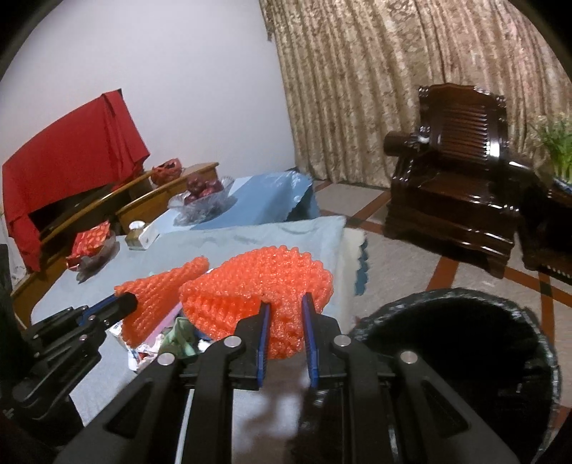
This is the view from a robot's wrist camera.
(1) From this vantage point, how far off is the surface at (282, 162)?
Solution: About 244.3 cm
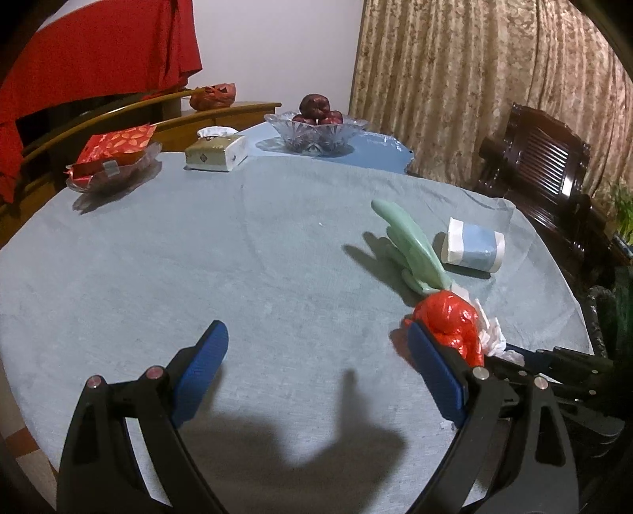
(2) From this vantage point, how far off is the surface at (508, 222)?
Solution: About 34.1 cm
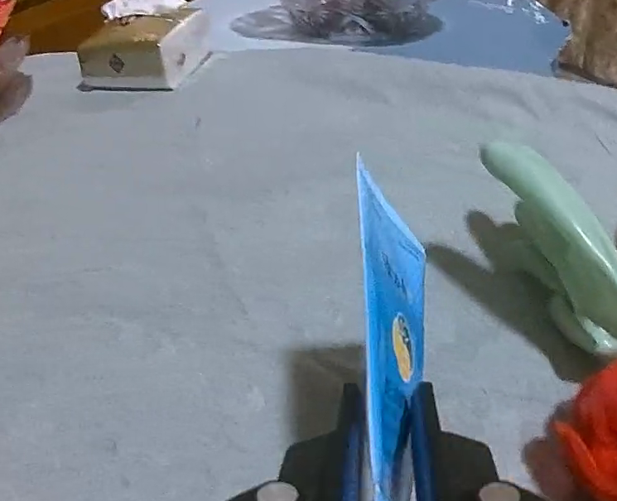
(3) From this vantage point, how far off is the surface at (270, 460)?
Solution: About 17.3 cm
